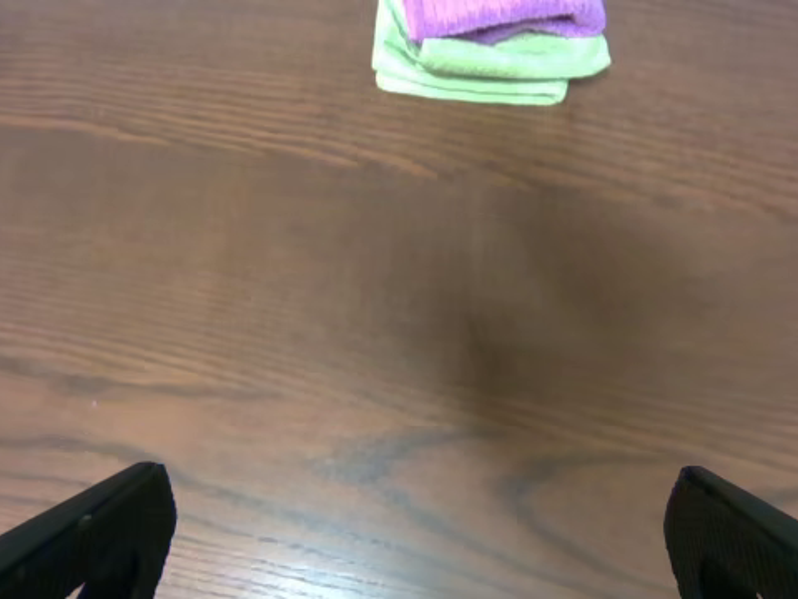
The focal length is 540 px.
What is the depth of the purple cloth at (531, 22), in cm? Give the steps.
Real size ≈ 14.5 cm
Opposite edges: (408, 22), (604, 22)
Size in pixels = 604 − 408 = 196 px
Depth = focal length × real size ÷ size in pixels = 540 × 14.5 ÷ 196 = 39.9 cm
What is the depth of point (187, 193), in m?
0.411
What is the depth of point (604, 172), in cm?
40.4
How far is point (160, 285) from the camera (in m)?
0.386
